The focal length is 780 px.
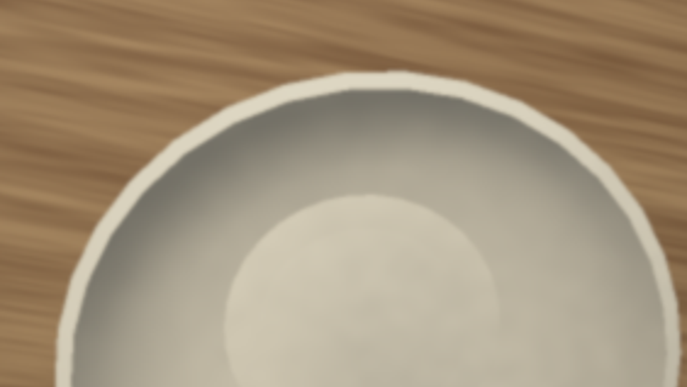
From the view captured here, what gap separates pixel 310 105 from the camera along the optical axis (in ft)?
0.51

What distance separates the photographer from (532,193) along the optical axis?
177 mm

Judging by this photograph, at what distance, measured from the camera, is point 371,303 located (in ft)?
0.65

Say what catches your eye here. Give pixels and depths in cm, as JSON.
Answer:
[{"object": "bowl", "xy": [366, 351], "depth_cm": 20.0}]

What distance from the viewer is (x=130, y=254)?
165 millimetres

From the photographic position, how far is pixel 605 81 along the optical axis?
0.19 meters
